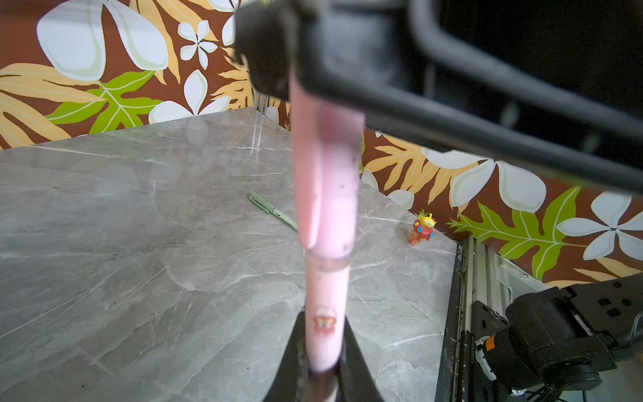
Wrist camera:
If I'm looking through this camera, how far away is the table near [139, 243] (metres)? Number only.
0.316
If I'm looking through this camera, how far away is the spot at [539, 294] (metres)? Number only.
0.283
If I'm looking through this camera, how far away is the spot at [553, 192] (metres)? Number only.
0.457
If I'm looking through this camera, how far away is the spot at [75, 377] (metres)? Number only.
0.212
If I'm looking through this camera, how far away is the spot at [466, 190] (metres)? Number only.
0.548
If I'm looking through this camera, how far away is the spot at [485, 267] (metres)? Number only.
0.514
